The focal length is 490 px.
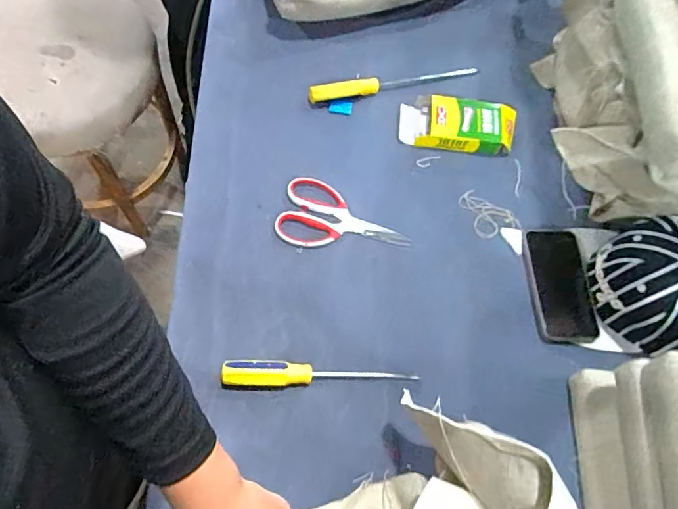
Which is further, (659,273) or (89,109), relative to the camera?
(89,109)

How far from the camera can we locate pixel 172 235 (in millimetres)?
1471

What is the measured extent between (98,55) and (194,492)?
38.60 inches

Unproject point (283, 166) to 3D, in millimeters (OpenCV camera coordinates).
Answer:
(-86, -136, 748)

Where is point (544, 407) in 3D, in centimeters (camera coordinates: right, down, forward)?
(25.7, 19.2, 62.9)

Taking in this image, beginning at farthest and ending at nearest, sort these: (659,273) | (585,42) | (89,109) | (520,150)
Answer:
(89,109), (520,150), (585,42), (659,273)

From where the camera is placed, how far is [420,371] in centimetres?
64.6

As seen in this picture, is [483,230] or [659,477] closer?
[659,477]

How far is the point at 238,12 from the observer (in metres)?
0.869

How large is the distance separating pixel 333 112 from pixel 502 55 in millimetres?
324

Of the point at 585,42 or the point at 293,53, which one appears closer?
the point at 585,42

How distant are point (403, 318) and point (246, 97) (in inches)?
18.31

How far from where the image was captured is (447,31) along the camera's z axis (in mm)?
867

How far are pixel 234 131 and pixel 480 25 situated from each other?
0.474 meters

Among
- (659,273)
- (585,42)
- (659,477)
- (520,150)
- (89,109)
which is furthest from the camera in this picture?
(89,109)

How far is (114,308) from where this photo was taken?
1.169ft

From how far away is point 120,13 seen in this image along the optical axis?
1044 mm

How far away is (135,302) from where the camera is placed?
0.370 m

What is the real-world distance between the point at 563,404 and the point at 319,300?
1.095 feet

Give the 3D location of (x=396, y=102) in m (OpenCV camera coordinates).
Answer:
(0.093, -0.248, 0.804)

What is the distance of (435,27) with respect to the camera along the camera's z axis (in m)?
0.864

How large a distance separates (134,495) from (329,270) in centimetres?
38.8

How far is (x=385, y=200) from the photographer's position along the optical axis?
2.393 feet
